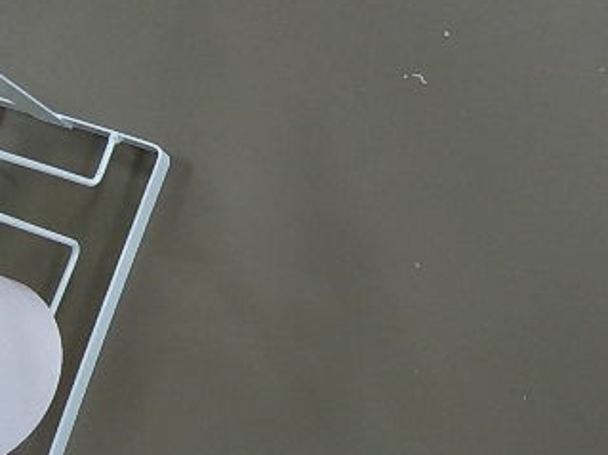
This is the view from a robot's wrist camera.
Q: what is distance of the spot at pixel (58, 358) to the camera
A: 34.2 centimetres
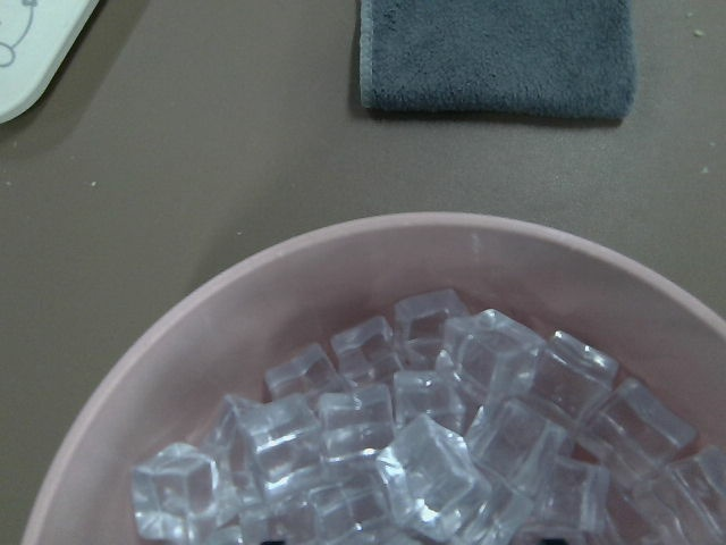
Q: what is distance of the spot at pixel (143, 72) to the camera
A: 25.9 centimetres
